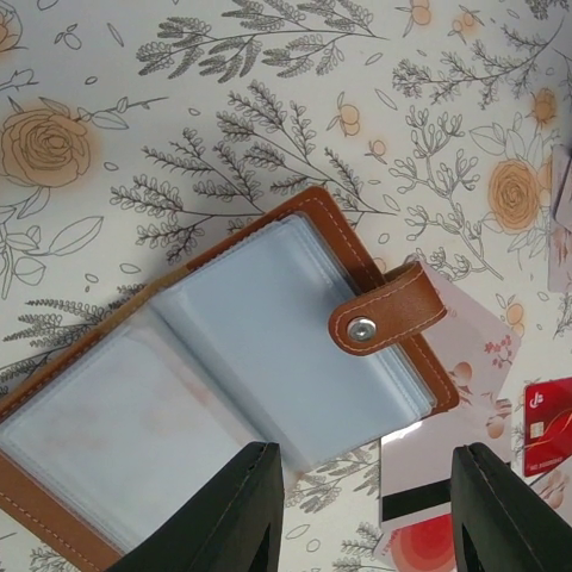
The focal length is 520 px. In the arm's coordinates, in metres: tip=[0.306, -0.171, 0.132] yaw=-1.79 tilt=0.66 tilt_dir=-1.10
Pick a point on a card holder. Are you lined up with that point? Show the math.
Card holder: at (225, 362)
Where the gripper would land if it went straight down: (216, 371)
Gap right in the picture ≈ 0.002 m
Gap up in the picture ≈ 0.003 m
Picture right, in the arm's axes = (cos(yaw), sin(yaw)) = (cos(-1.79), sin(-1.79)) = (-0.217, -0.976)
Picture up, in the arm's axes = (-sin(yaw), cos(yaw)) = (0.976, -0.217)
Move = gap right × picture right + gap up × picture up = 0.002 × (-0.217, -0.976) + 0.003 × (0.976, -0.217) = (0.002, -0.003) m
Goal = tip + move = (0.306, -0.171) + (0.002, -0.003) = (0.308, -0.174) m
Distance to move = √(0.002² + (-0.003)²) = 0.004 m
Lined up (within 0.02 m)? 0.004 < 0.02, so yes
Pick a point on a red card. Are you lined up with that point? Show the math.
Red card: at (559, 414)
Where the gripper would land if it went straight down: (216, 371)
Gap right in the picture ≈ 0.207 m
Gap up in the picture ≈ -0.053 m
Picture right, in the arm's axes = (cos(yaw), sin(yaw)) = (cos(-1.79), sin(-1.79)) = (-0.217, -0.976)
Picture up, in the arm's axes = (-sin(yaw), cos(yaw)) = (0.976, -0.217)
Move = gap right × picture right + gap up × picture up = 0.207 × (-0.217, -0.976) + (-0.053) × (0.976, -0.217) = (-0.097, -0.191) m
Goal = tip + move = (0.306, -0.171) + (-0.097, -0.191) = (0.209, -0.362) m
Distance to move = √((-0.097)² + (-0.191)²) = 0.214 m
Lined up (within 0.02 m)? 0.214 ≥ 0.02, so no
